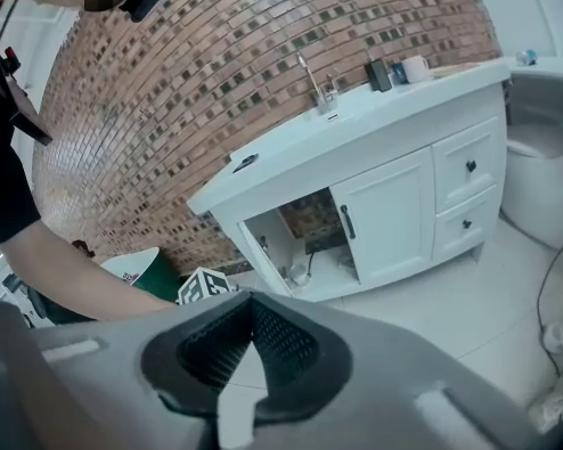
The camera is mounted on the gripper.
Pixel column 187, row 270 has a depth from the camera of 1453 mm.
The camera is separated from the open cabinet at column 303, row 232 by 1098 mm.
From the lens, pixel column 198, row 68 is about 559 mm away.
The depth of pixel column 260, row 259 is 593 mm.
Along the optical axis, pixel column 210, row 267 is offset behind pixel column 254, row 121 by 658 mm.
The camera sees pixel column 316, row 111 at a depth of 670 mm.
